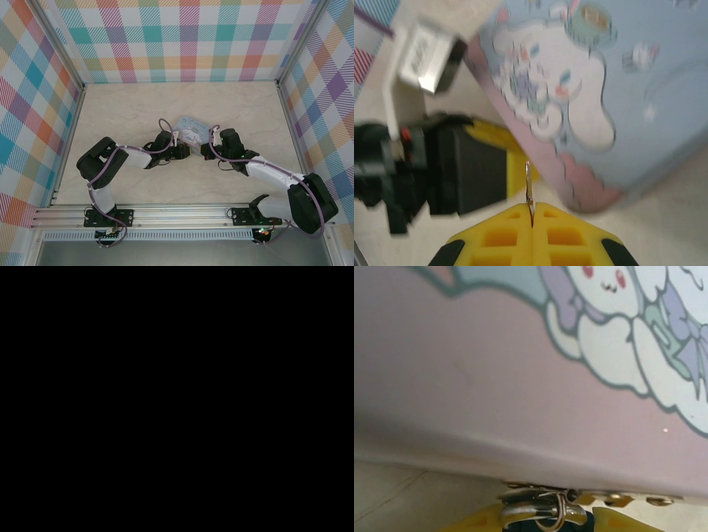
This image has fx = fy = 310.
1. Distance of pixel (475, 323) from the lens?
approximately 2.8 centimeters
2. Estimate the distance between the camera and pixel (402, 520).
approximately 8.9 centimeters
3. depth of pixel (425, 471)
approximately 9.5 centimeters
